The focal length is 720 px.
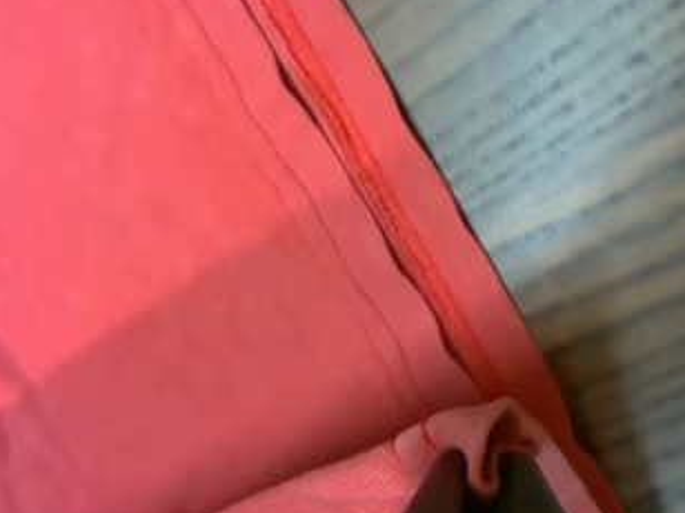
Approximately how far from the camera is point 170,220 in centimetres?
19.9

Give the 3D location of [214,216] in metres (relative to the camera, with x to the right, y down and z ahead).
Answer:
(-0.031, -0.010, 0.193)

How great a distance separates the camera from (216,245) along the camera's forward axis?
19.4 cm

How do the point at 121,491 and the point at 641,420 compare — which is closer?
the point at 641,420

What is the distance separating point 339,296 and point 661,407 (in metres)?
0.081

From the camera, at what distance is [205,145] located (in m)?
0.189

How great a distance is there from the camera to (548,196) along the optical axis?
0.155 metres

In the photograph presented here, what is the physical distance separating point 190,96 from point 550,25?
0.299ft

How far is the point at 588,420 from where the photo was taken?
0.162m

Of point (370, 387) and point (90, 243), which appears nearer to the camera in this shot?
point (370, 387)

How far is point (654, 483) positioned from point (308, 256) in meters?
0.099

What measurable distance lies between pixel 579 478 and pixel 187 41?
14.1cm

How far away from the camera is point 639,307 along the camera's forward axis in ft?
0.496

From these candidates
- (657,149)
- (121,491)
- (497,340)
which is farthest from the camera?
(121,491)

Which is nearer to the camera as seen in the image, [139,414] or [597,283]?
[597,283]

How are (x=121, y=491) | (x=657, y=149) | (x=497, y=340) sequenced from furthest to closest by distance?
(x=121, y=491), (x=497, y=340), (x=657, y=149)

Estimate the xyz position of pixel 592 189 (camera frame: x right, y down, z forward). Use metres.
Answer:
(0.054, -0.014, 0.150)

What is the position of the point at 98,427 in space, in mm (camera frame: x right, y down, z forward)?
(-67, 49, 224)

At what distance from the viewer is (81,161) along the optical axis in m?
0.207

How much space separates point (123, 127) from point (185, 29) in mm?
32

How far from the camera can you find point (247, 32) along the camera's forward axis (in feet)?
0.581

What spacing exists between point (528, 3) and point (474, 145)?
0.033 m

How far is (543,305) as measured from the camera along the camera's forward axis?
16.0 centimetres
